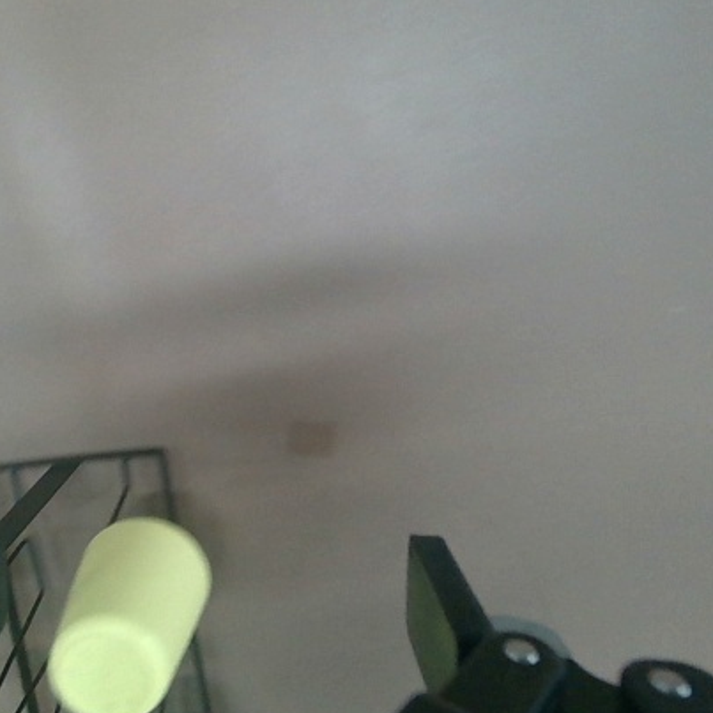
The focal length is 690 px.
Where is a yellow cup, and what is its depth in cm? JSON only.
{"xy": [130, 616], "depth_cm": 27.9}
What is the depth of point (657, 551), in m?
0.44
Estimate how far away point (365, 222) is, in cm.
42.2
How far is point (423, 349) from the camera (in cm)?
43.1
